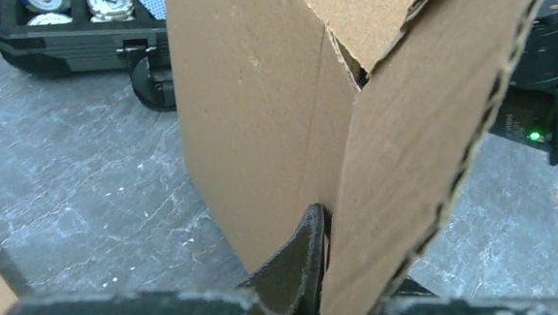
Depth-wise, how much farther is pixel (237,7) than pixel (322,100)?
Answer:
Approx. 3.5 centimeters.
How far is pixel (250,164) from pixel (322,100)?
Answer:
Approx. 9.4 centimeters.
How far does the camera sit from pixel (521,167)?
Answer:
Approx. 44.3 centimeters.
Depth of pixel (246,224) from the viewer?
Answer:
Approx. 27.3 centimeters.
